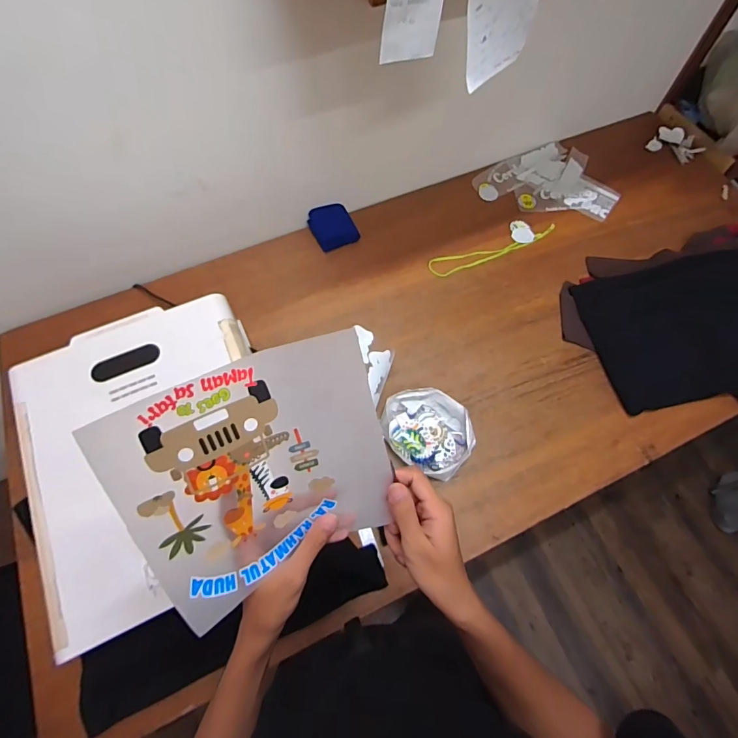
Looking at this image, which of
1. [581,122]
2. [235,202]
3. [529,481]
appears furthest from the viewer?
[581,122]

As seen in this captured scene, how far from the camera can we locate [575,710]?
1.271 ft

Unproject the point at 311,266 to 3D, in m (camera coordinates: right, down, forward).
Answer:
(-0.152, -0.274, 1.100)

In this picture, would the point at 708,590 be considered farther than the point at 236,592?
Yes

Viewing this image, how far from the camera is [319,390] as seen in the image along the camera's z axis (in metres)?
0.34

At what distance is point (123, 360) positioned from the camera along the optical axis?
2.507ft

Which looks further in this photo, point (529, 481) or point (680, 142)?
point (680, 142)

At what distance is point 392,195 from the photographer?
1.17 meters

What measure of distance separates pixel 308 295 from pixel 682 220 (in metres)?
1.05

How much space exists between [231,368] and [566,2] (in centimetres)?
128.6

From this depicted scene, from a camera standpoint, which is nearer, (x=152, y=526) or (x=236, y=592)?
(x=152, y=526)

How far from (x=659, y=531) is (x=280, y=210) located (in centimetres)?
179.7

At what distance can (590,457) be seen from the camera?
2.884 feet

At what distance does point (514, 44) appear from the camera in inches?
23.54

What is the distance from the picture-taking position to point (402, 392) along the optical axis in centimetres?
91.4

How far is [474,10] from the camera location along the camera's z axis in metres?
0.53

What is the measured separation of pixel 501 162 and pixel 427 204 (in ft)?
0.97

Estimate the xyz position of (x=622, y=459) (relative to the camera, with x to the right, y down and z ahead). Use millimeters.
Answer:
(546, 195, 888)

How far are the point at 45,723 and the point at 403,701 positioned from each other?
2.118 ft

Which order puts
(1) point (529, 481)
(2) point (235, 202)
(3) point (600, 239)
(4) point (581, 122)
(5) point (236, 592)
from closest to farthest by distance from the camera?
1. (5) point (236, 592)
2. (1) point (529, 481)
3. (2) point (235, 202)
4. (3) point (600, 239)
5. (4) point (581, 122)

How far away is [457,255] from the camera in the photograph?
109.1cm

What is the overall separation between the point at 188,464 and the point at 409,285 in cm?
83.9

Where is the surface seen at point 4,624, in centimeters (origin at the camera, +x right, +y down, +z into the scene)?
(-82.0, 57.6, 92.7)
